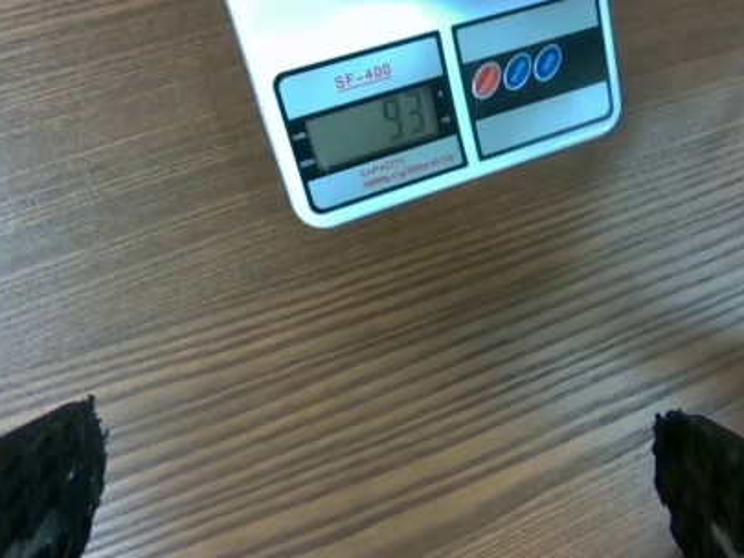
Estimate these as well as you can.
Aligning the TCP with the scale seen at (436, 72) requires a shift to the right.
For the fingers to point right at the scale, the wrist-cam view says move up.
Along where the gripper points, the separation between its tips and the scale is seventeen centimetres.
